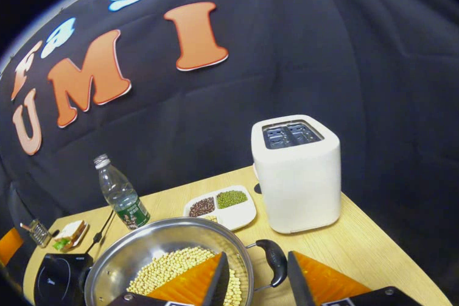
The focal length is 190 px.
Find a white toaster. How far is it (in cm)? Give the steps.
Pixel: (297, 174)
Edges: (257, 178), (341, 169)
Size in pixels = sqrt((341 - 257)^2 + (178 - 169)^2) = 84 px
Physical size ≈ 11.4 cm
Distance from the camera = focal length * physical size / size in pixels = 190 * 11.4 / 84 = 25.8 cm
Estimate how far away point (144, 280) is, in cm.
23.1
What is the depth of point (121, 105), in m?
0.463
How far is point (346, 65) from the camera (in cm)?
54.7
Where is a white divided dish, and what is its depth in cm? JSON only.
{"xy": [223, 209], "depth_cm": 38.4}
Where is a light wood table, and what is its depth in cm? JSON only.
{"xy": [369, 263], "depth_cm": 19.9}
